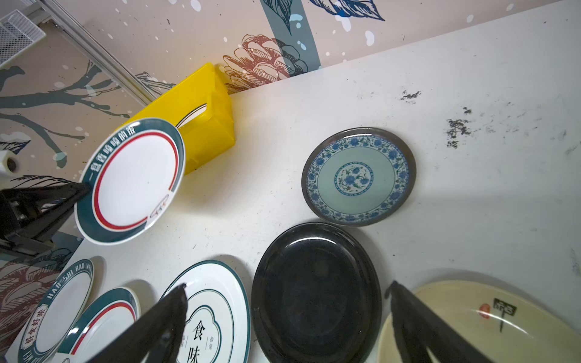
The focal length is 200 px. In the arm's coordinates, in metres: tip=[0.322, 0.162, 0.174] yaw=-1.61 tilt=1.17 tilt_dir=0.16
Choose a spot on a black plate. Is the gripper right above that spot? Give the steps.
Black plate: pixel (315, 301)
Where the gripper would land: (354, 325)
Error right in the image ~ -0.040 m
Error up in the image ~ 0.022 m
Image right, in the arm's axes = (cos(yaw), sin(yaw)) = (cos(-1.61), sin(-1.61)) = (-0.039, -0.999)
Image up, in the arm's axes = (-sin(yaw), cos(yaw)) = (0.999, -0.039)
Move = error right * image right + error up * image up = -0.040 * (-0.039, -0.999) + 0.022 * (0.999, -0.039) = (0.024, 0.039) m
Target = tip + move = (0.322, 0.162) + (0.024, 0.039) = (0.346, 0.201) m
Distance to move = sqrt(0.024**2 + 0.039**2) = 0.046 m
Lined up (within 0.02 m)? 0.046 >= 0.02, so no
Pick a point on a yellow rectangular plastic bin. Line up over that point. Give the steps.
Yellow rectangular plastic bin: pixel (204, 126)
Where the gripper would land: (354, 325)
Error right in the image ~ -0.225 m
Error up in the image ~ 0.310 m
Image right, in the arm's axes = (cos(yaw), sin(yaw)) = (cos(-1.61), sin(-1.61)) = (-0.039, -0.999)
Image up, in the arm's axes = (-sin(yaw), cos(yaw)) = (0.999, -0.039)
Move = error right * image right + error up * image up = -0.225 * (-0.039, -0.999) + 0.310 * (0.999, -0.039) = (0.318, 0.213) m
Target = tip + move = (0.322, 0.162) + (0.318, 0.213) = (0.640, 0.375) m
Distance to move = sqrt(0.318**2 + 0.213**2) = 0.383 m
Lined up before the move (within 0.02 m)? 0.383 >= 0.02, so no
